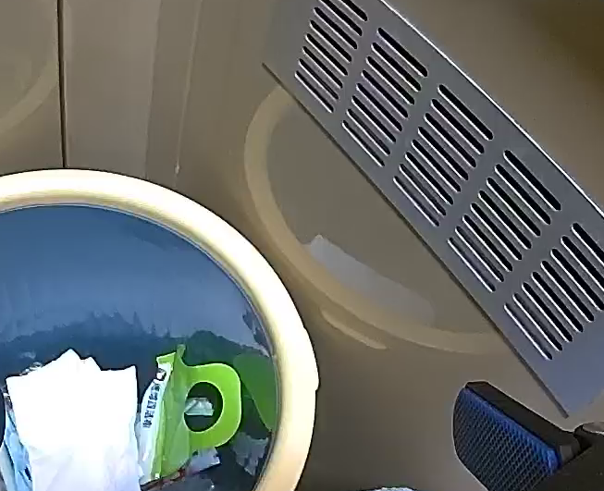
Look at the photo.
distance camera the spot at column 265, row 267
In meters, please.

Roughly 0.428 meters.

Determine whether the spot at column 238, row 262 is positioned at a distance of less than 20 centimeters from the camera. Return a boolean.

False

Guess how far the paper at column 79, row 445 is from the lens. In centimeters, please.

Roughly 49.9 centimeters.

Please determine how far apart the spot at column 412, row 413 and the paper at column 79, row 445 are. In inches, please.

Roughly 10.5 inches.

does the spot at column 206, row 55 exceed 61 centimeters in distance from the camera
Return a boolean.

False

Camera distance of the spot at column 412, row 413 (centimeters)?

Roughly 38.5 centimeters.

